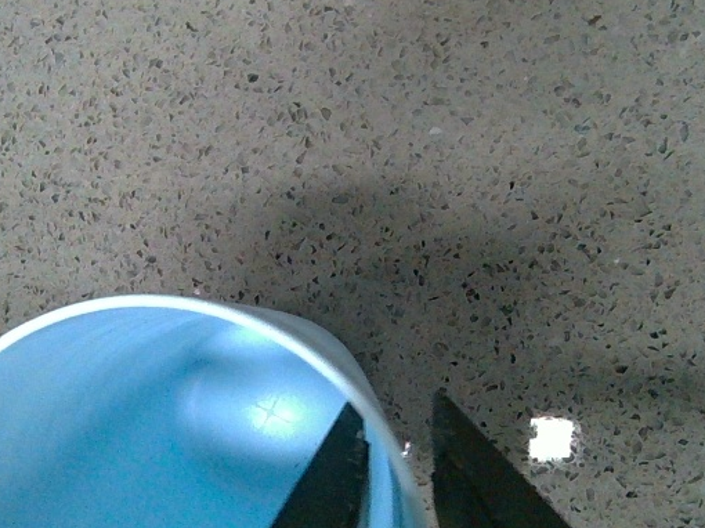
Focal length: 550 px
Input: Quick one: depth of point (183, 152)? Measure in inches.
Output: 6.2
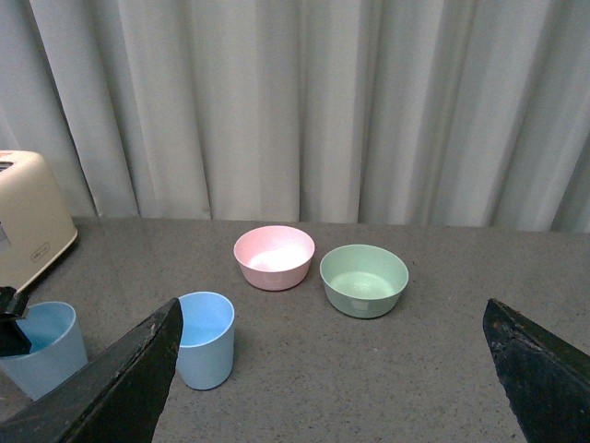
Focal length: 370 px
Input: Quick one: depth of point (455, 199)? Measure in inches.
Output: 27.6
